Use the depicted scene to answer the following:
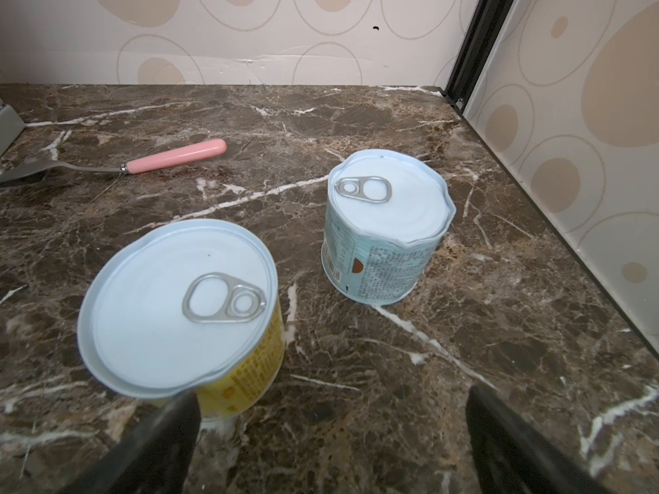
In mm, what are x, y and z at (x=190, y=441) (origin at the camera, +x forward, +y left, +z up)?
(93, 46, -61)

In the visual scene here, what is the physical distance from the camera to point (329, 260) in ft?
0.61

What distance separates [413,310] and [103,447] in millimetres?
180

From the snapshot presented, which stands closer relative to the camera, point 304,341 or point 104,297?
point 104,297

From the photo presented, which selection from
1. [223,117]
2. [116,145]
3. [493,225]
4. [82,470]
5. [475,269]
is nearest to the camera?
[82,470]

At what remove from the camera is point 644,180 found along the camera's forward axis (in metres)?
0.24

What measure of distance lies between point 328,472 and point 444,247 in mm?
163

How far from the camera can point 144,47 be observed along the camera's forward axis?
13.61 inches

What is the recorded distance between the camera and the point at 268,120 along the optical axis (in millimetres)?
308

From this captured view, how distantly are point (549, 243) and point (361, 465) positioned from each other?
22.1 centimetres

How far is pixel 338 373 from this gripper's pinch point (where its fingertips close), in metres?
0.07

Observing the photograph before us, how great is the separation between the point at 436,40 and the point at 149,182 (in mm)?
411

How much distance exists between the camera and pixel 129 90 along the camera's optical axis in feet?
1.05

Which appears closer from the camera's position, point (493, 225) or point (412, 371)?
point (412, 371)

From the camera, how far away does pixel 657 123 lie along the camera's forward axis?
227 mm

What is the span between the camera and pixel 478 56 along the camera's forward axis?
0.40m

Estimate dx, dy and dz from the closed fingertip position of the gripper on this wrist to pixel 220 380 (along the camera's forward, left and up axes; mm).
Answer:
(9, 40, 3)

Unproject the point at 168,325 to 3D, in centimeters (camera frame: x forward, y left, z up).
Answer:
(10.9, 6.3, -2.9)

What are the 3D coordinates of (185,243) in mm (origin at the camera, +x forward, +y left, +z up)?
(131, 68, 2)

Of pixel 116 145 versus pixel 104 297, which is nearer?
pixel 104 297

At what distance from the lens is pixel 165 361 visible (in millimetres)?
102

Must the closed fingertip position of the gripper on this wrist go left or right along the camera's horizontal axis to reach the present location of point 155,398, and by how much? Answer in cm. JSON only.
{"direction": "left", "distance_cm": 5.9}

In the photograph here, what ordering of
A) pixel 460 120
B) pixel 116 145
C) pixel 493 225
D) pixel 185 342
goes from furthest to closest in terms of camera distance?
pixel 460 120 > pixel 116 145 > pixel 493 225 > pixel 185 342

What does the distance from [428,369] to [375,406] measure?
0.127 ft

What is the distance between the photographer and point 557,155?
0.31 metres

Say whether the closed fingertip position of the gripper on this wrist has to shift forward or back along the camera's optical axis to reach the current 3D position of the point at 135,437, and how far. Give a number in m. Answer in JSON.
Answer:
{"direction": "back", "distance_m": 0.024}

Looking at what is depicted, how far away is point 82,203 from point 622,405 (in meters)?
0.39
